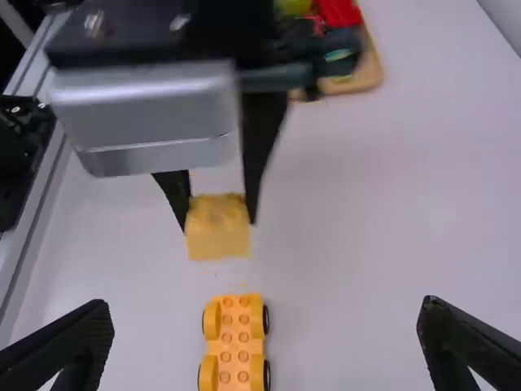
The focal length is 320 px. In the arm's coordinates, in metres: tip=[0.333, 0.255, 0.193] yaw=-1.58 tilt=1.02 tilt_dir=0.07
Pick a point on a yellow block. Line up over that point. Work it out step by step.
Yellow block: at (217, 219)
Spot straight below the gripper: (294, 372)
Gap right in the picture ≈ -0.031 m
Gap up in the picture ≈ 0.060 m
Picture right, in the arm's axes = (cos(yaw), sin(yaw)) = (cos(-1.58), sin(-1.58)) = (-0.009, -1.000)
Picture up, in the arm's axes = (-sin(yaw), cos(yaw)) = (1.000, -0.009)
Move = gap right × picture right + gap up × picture up = -0.031 × (-0.009, -1.000) + 0.060 × (1.000, -0.009) = (0.060, 0.030) m
Target = tip + move = (0.333, 0.255) + (0.060, 0.030) = (0.393, 0.285) m
Length of the move = √(0.060² + 0.030²) = 0.067 m
Already lined up (within 0.02 m)? 0.067 ≥ 0.02, so no
